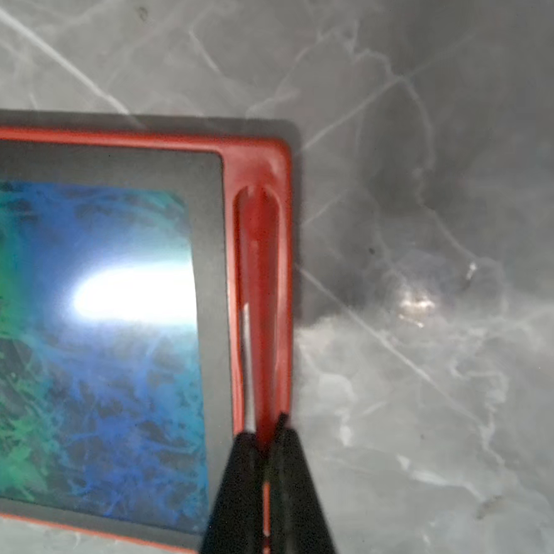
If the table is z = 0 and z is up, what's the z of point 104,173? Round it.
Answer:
0 centimetres
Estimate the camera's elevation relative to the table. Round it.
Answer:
10 centimetres
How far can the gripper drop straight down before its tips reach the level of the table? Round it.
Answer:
3 centimetres
